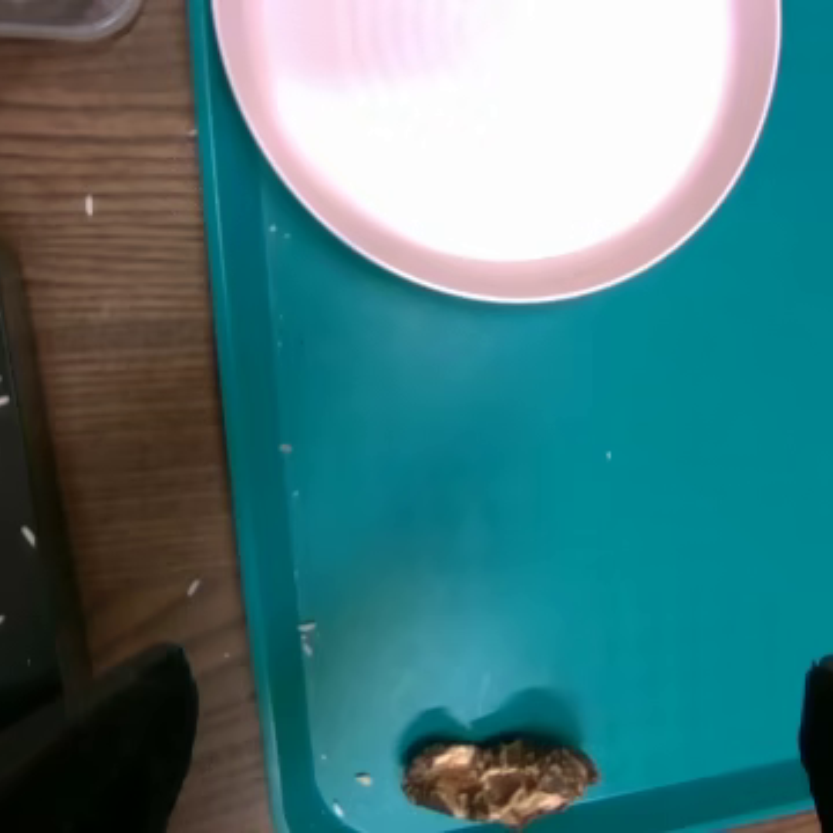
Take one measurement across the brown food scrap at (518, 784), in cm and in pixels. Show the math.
True size ≈ 7.2 cm
Edge pixels: (403, 784), (595, 784)
Size in the image = 595 − 403 = 192 px
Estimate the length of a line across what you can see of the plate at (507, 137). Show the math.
True size ≈ 16.4 cm
Edge pixels: (264, 151), (750, 151)
Size in the image = 750 − 264 = 486 px
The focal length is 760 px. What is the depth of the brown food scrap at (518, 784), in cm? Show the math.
Depth = focal length × true size ÷ size in the image = 760 × 7.2 ÷ 192 = 28.5 cm
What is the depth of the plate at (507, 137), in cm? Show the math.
Depth = focal length × true size ÷ size in the image = 760 × 16.4 ÷ 486 = 25.6 cm
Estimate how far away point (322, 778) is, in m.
0.278
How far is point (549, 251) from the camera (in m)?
0.267
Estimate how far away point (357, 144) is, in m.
0.247
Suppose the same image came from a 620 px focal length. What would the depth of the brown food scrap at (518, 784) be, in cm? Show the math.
Depth = focal length × true size ÷ size in the image = 620 × 7.2 ÷ 192 = 23.2 cm
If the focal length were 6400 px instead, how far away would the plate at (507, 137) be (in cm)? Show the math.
Depth = focal length × true size ÷ size in the image = 6400 × 16.4 ÷ 486 = 216.0 cm
